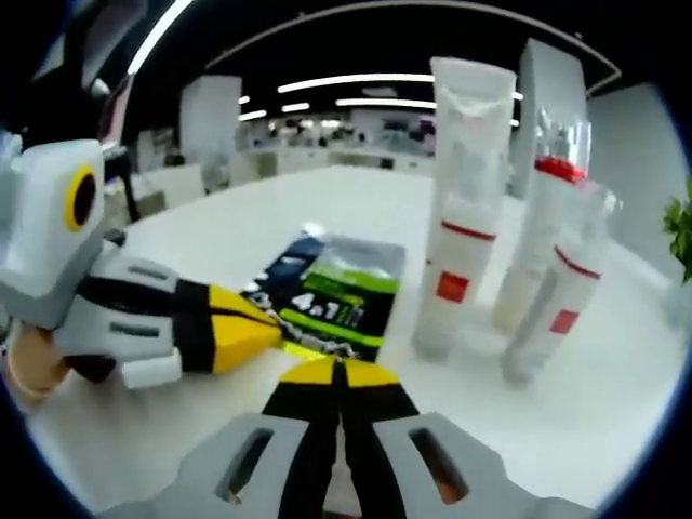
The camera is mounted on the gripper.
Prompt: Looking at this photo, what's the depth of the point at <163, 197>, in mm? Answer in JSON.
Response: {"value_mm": 1344}

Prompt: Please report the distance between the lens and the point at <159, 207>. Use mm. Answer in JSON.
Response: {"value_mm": 1316}

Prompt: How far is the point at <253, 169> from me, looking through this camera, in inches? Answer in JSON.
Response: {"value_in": 125.8}

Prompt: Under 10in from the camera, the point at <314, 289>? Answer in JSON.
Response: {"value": true}

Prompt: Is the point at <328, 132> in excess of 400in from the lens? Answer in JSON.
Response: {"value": false}

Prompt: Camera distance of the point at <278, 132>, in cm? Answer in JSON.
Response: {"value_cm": 419.3}

